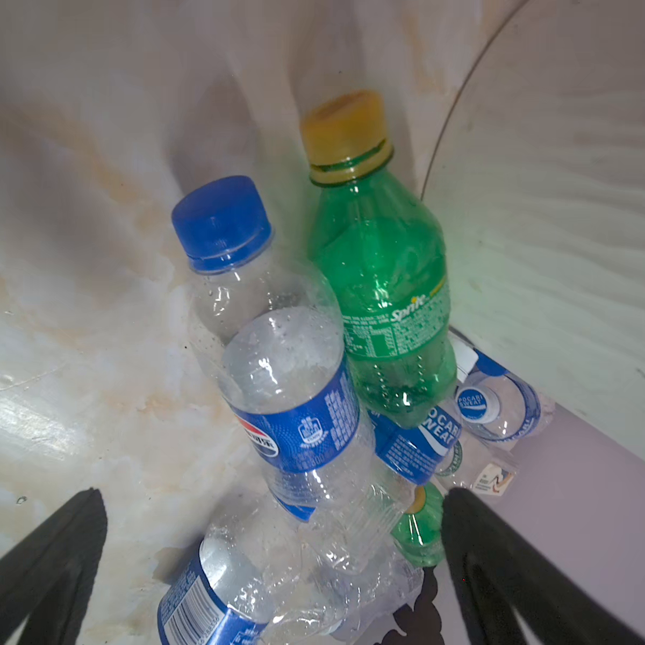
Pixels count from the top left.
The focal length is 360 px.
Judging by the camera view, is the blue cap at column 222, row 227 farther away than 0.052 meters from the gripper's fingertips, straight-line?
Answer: Yes.
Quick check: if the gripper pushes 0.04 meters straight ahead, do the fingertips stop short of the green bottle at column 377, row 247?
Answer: Yes.
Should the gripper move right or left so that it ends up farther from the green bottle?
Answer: Left.
